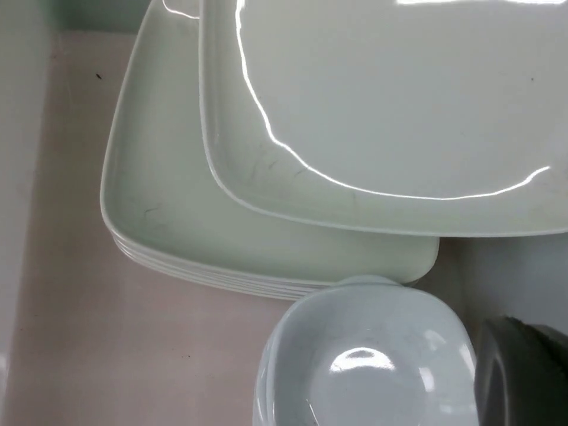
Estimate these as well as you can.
how far between the spot at (524, 309) and the spot at (130, 119)
Answer in millimetres. No need to be exact. Close to 298 mm.
Of the two, the spot at (110, 97) and the spot at (220, 359), which one is farther back? The spot at (110, 97) lies farther out.
Find the real distance, not the image one, between the spot at (220, 359) and the spot at (378, 156). Answer in millimetres. No need to be exact. About 185 mm, straight-line.
Estimate the real-world distance between the spot at (110, 97) and the spot at (6, 405). Answer in millimetres. No need to be exact. Roughly 245 mm.
What's the distance to the spot at (524, 309) from the camera position? Answer in millimetres. No need to be exact. 357 mm.
Checking: how far is the spot at (378, 156) from my camera right now? Answer in millimetres. No need to be exact. The depth is 309 mm.
